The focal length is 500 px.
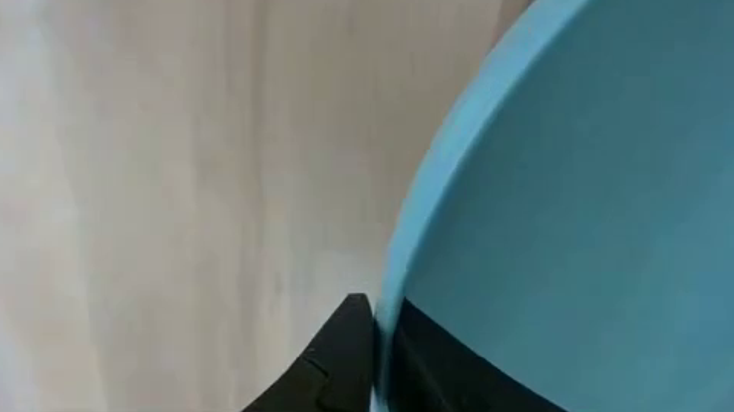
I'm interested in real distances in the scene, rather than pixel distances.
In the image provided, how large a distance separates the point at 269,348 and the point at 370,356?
5.26 inches

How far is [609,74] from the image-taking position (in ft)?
0.334

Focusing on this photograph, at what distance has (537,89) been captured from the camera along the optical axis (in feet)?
0.320

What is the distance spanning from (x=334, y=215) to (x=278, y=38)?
60 mm

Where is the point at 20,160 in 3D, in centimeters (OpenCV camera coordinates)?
(-12.1, -1.6, 16.5)

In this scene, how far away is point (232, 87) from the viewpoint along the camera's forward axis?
154 millimetres

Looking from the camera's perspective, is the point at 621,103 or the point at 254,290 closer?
the point at 621,103

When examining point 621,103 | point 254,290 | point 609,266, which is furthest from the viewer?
point 254,290

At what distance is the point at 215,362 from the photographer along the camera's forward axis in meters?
0.201

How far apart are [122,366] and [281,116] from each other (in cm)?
13.4

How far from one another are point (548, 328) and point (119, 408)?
0.192m

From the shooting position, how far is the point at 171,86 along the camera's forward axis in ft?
0.505

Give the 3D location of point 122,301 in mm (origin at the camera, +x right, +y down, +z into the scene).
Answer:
(-97, 38, 189)

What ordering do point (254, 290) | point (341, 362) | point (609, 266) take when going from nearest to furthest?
point (341, 362) < point (609, 266) < point (254, 290)

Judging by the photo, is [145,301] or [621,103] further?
[145,301]

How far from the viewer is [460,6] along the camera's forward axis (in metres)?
0.144

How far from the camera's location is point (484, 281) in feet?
0.376

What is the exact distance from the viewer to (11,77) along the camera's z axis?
0.503 ft

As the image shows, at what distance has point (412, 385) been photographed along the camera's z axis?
75 millimetres

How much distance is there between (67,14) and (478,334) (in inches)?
5.87

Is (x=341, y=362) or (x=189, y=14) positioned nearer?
(x=341, y=362)

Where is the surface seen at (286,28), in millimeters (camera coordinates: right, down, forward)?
(-24, -52, 147)

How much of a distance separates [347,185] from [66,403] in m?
0.171
